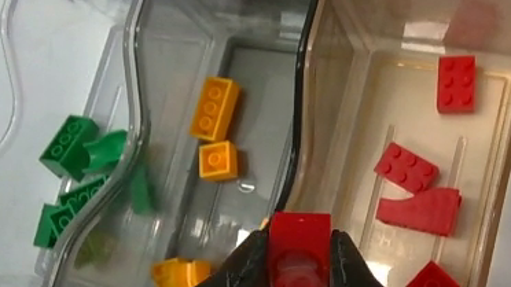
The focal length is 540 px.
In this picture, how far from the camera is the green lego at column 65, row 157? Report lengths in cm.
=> 28.4cm.
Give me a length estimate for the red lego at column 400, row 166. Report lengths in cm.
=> 2.5cm.
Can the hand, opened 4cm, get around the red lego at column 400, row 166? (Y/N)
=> Y.
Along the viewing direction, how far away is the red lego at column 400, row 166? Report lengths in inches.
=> 9.3in.
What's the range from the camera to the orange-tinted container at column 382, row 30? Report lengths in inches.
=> 9.5in.
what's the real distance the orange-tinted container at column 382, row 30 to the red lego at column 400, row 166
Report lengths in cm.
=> 6.2cm.
